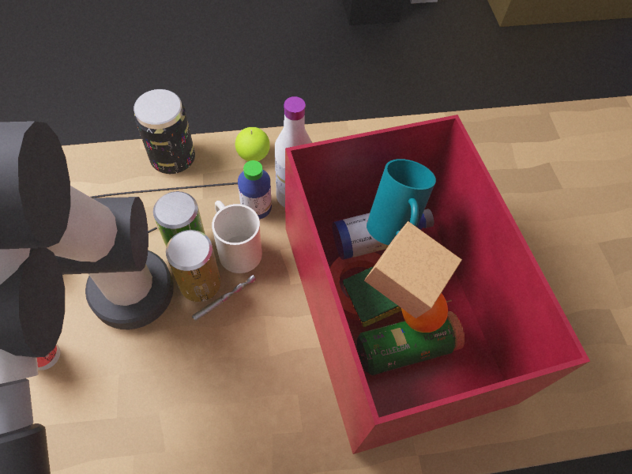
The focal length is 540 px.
[request] What's the camera depth reading for the mug at pixel column 235, row 231, in centimetres?
[reply] 90.2 cm
[request] I'd like the distance from the camera to the box at pixel column 413, row 270. (Unit: centimetres)
[reply] 66.4 cm
[request] Which of the spot at pixel column 190, row 156 or the spot at pixel column 173, row 202 is the shorter distance from the camera?
[reply] The spot at pixel column 173, row 202
[request] Of the bottle at pixel column 255, row 189 and the spot at pixel column 225, row 40, is the latter farther from the camera? (Y/N)
[reply] Y
